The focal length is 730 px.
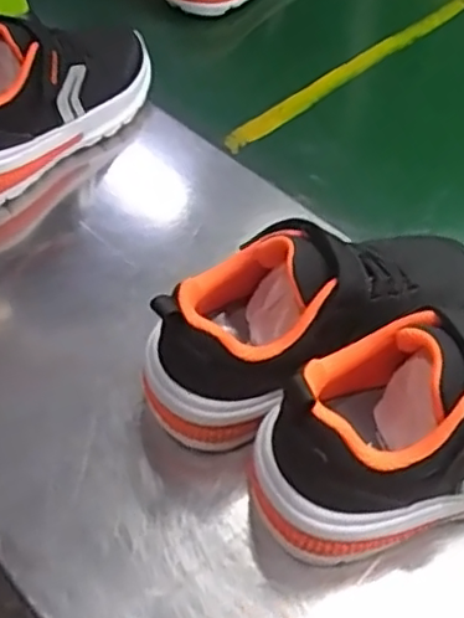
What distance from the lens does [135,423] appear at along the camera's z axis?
16.23 inches

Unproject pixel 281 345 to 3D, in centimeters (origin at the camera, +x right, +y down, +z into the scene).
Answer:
(2.3, 1.6, 34.6)

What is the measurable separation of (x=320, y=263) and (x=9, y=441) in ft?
0.648

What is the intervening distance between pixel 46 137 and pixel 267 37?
363 millimetres

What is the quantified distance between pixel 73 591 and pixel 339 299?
0.582ft

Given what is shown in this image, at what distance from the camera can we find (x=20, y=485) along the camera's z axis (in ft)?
1.297

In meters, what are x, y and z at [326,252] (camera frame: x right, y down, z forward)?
(0.046, -0.027, 0.346)

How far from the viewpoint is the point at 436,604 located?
0.404 meters

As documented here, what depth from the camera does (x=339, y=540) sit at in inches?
13.25

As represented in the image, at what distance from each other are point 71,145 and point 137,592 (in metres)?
0.295

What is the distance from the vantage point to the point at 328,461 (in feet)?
1.023

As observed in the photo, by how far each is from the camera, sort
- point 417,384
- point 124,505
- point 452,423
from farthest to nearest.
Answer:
point 124,505
point 417,384
point 452,423

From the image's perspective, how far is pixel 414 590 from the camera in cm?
40.4

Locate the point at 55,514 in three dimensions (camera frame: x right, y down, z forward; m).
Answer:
(-0.084, 0.097, 0.388)

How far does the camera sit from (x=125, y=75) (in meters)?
0.541

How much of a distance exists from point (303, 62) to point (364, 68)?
23.5 cm

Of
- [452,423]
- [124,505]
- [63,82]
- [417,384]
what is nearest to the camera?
[452,423]

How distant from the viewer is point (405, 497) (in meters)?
0.330

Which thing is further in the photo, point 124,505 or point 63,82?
point 63,82

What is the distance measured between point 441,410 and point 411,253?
0.111m

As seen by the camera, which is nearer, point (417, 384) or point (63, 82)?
point (417, 384)

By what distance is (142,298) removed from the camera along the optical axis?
46.8 cm
